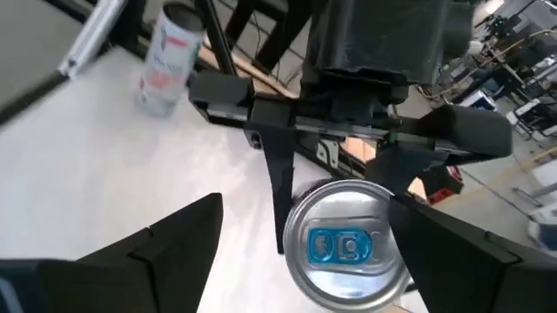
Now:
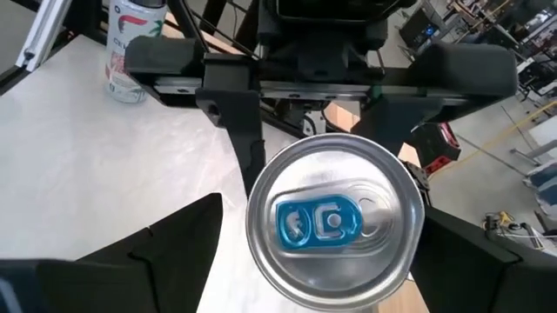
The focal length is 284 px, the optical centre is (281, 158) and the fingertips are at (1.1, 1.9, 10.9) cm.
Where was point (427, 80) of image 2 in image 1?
[437, 132]
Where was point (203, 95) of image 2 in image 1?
[251, 126]
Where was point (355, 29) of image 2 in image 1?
[383, 89]
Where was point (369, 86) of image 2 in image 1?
[387, 131]
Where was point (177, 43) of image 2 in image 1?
[235, 80]
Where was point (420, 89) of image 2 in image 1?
[430, 140]
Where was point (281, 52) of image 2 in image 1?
[317, 97]
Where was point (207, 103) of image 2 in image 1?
[252, 132]
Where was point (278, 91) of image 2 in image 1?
[309, 126]
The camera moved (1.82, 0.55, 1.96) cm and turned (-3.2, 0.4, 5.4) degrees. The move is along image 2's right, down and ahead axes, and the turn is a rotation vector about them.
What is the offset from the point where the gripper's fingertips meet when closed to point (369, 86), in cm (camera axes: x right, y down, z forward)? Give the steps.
Match in image 1: (387, 131)
Lens distortion: small
With the camera's turn undone = (387, 131) rotated by (3.2, -0.4, -5.4) degrees = (382, 105)
Disparity in y = 105 - 86 = 19 px
Pixels from centre = 105 - 158 = -53 px
Depth = (focal length · move down - pixels from centre · move ahead) / disparity = (284 · 0.55 - (-53) · 1.96) / 19 = (156.2 - (-103.88)) / 19 = 260.08 / 19 = 13.7 cm
Right of the camera = (x - centre x) · depth / focal length = (369 - 281) · 13.7 / 284 = 4.2 cm
Down from the camera = (y - centre y) · depth / focal length = (86 - 158) · 13.7 / 284 = -3.5 cm
From the fingertips = (right, down, depth) - fingertips = (4.2, -3.5, 13.7) - (1.1, 1.9, 10.9) = (3.1, -5.4, 2.8) cm
If I closed now, would that point be between the fingertips? no
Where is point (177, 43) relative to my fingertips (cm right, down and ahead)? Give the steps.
Match in image 1: (235, 80)
Lens distortion: small
With the camera's turn undone = (235, 80) rotated by (3.2, -0.4, -5.4) degrees = (224, 67)
Disparity in x = 224 - 177 = 47 px
Pixels from centre = 224 - 281 = -57 px
Depth = (focal length · move right - pixels from centre · move ahead) / disparity = (284 · 1.82 - (-57) · 1.96) / 47 = (516.88 - (-111.72)) / 47 = 628.6 / 47 = 13.4 cm
Right of the camera = (x - centre x) · depth / focal length = (177 - 281) · 13.4 / 284 = -4.9 cm
Down from the camera = (y - centre y) · depth / focal length = (43 - 158) · 13.4 / 284 = -5.4 cm
From the fingertips = (right, down, depth) - fingertips = (-4.9, -5.4, 13.4) - (1.1, 1.9, 10.9) = (-6.0, -7.3, 2.5) cm
If I closed now, would that point be between the fingertips? no
